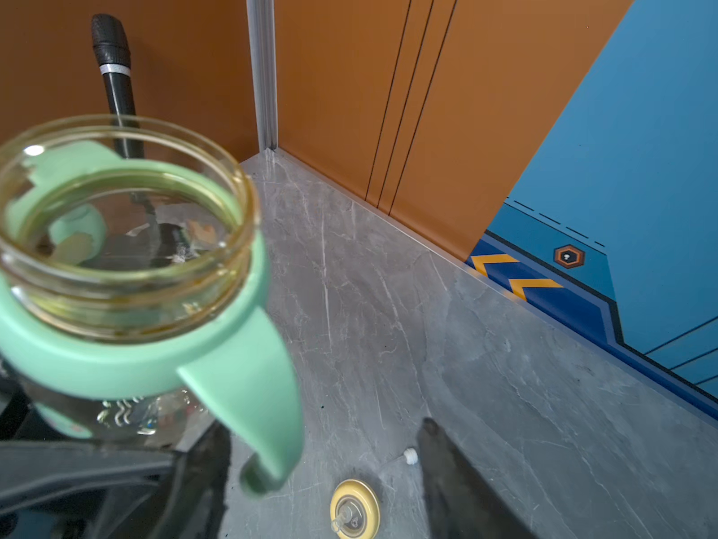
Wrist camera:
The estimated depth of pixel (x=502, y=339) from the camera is 0.586 meters.
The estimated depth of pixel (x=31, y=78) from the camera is 0.388 meters.
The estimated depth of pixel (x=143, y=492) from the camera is 0.089 meters.
